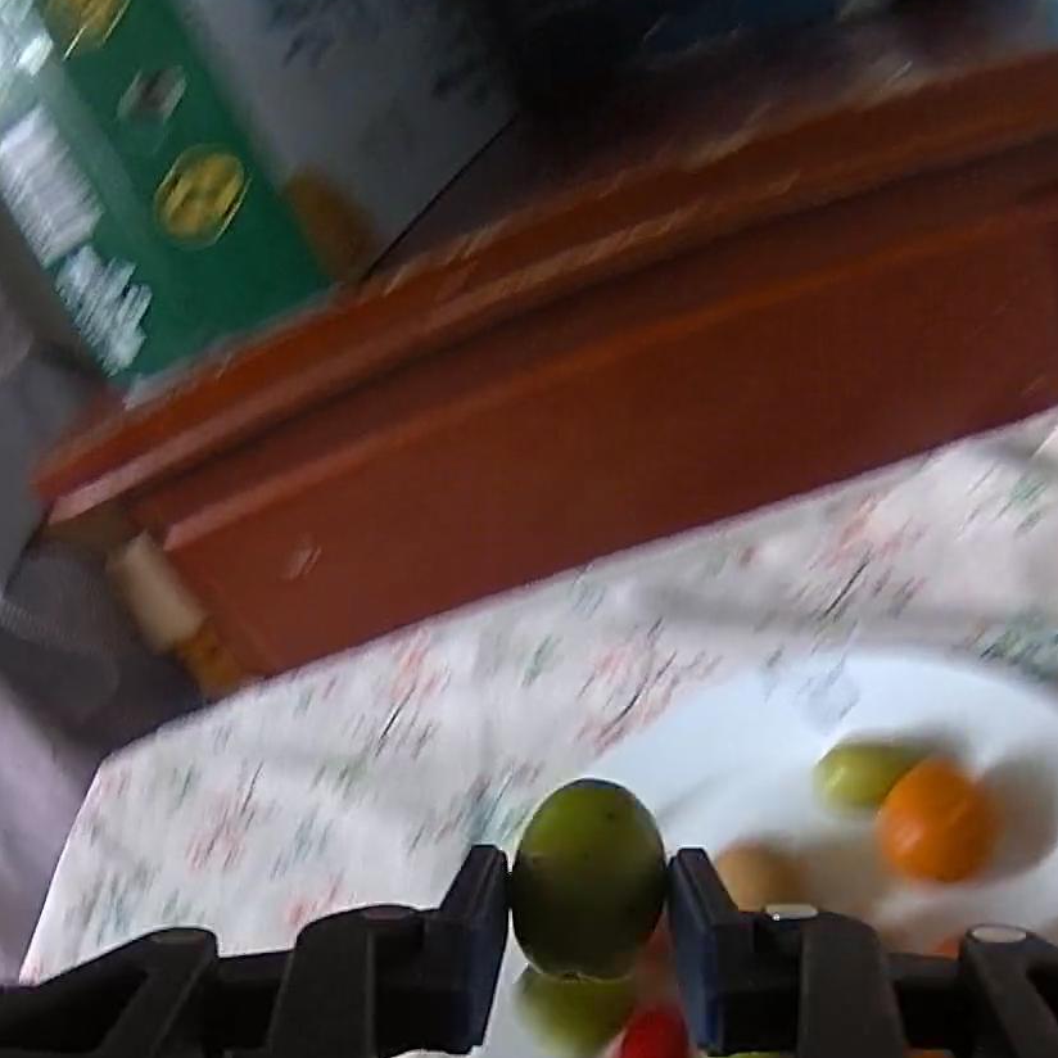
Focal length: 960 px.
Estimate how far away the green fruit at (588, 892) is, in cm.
14.8
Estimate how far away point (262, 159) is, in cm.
27.9
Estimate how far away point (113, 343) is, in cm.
33.1
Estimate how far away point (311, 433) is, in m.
0.362
